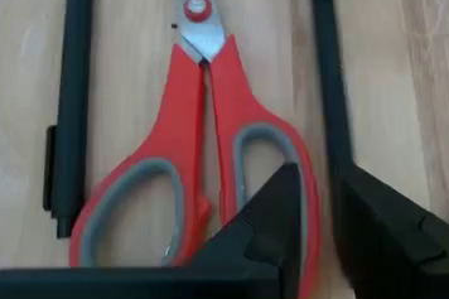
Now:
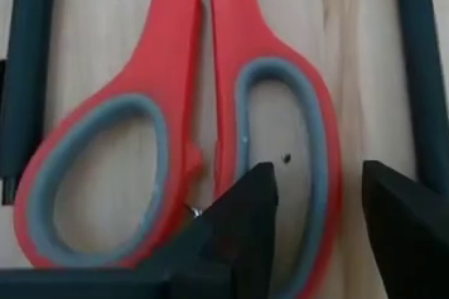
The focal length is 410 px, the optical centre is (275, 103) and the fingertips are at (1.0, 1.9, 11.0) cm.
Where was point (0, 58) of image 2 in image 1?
[51, 124]
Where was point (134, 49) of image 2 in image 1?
[155, 121]
